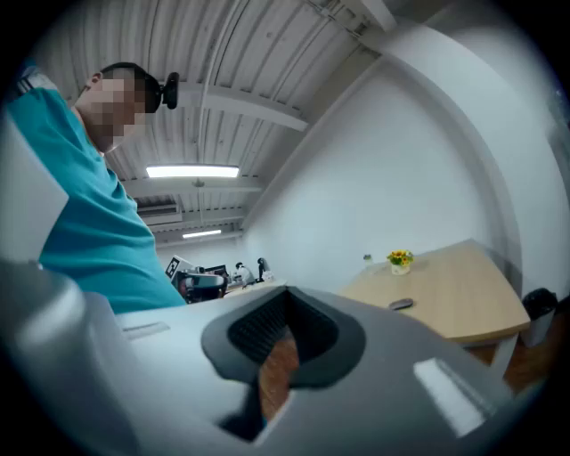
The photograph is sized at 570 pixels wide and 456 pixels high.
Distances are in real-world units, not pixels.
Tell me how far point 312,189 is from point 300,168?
424mm

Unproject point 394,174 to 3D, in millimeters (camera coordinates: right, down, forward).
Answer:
(1000, -447, 994)

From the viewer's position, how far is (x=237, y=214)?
162.86 inches

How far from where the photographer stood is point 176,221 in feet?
9.941

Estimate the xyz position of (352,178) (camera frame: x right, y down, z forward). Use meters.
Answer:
(0.738, -0.495, 1.373)

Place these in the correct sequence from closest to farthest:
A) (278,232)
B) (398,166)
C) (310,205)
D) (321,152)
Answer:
1. (398,166)
2. (321,152)
3. (310,205)
4. (278,232)

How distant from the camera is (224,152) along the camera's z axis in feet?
6.614

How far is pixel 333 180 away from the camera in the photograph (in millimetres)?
1584

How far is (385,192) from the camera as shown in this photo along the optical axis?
3.613 feet

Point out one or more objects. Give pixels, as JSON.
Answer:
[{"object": "mouse", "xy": [402, 305]}]

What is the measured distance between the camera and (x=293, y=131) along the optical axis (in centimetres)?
188.4

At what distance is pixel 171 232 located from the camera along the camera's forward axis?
376.7 centimetres

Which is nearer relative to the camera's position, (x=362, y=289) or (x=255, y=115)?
(x=362, y=289)

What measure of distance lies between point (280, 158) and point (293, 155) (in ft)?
1.072

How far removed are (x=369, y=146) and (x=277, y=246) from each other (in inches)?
94.18

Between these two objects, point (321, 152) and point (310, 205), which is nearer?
point (321, 152)

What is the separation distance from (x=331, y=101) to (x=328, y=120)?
0.258 m

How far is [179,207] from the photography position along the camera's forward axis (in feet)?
9.159
